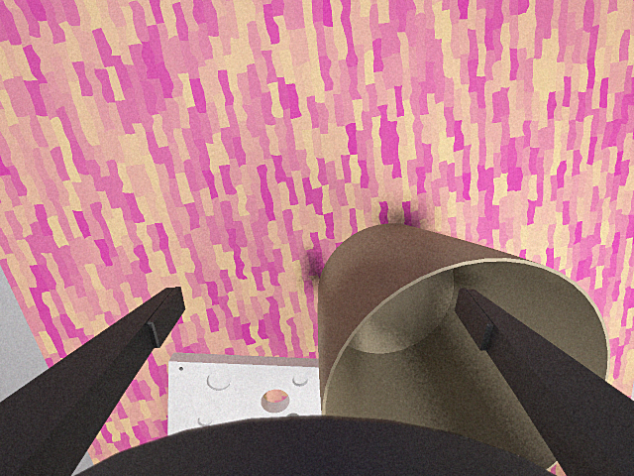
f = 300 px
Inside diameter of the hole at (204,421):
1.6 cm
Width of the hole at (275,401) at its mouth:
3.4 cm
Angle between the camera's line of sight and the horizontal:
74 deg
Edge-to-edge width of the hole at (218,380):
2.6 cm
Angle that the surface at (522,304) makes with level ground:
85 deg
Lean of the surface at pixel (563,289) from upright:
3 deg
